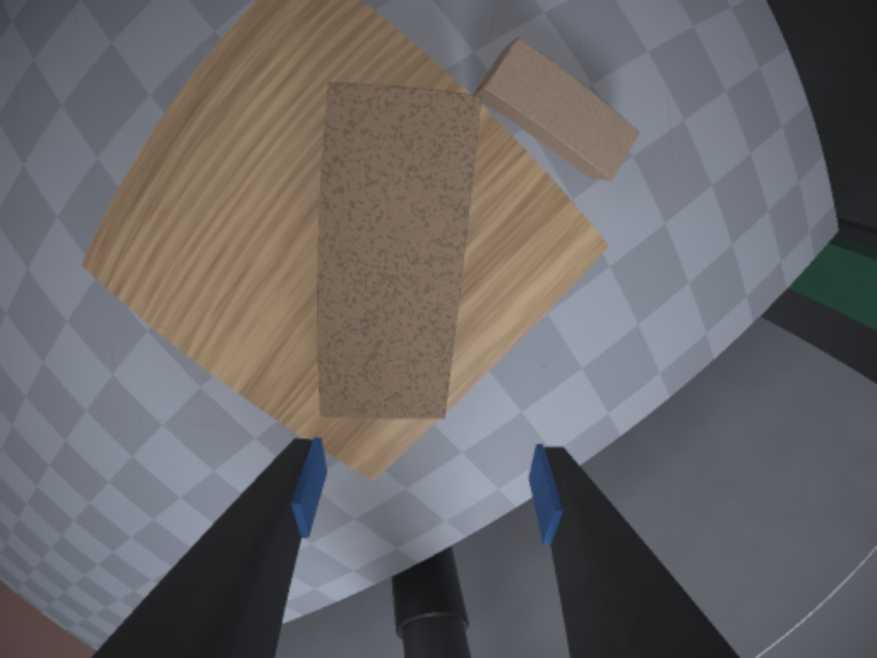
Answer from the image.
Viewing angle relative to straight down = 23°
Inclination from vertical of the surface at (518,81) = 90°
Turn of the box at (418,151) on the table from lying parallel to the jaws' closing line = 86°
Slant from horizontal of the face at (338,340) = 0°
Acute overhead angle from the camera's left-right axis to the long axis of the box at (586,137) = 31°
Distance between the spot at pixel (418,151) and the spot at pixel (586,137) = 10.6 cm
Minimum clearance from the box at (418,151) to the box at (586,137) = 1.1 cm
